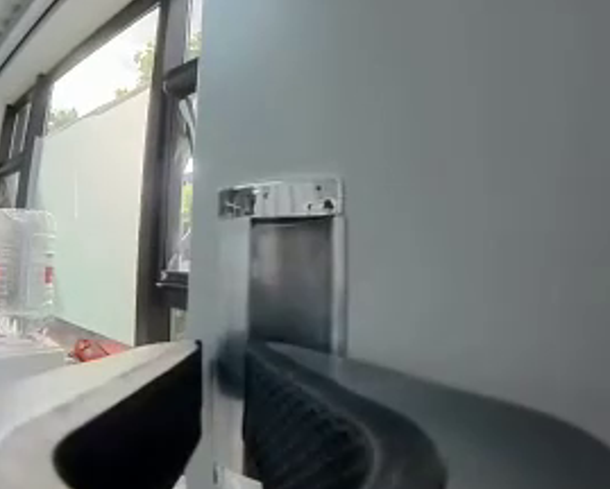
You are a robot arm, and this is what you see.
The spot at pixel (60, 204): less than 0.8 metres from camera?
No
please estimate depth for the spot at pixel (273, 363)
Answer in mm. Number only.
98
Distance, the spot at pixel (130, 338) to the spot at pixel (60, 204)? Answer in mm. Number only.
1090
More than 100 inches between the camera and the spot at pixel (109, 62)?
No
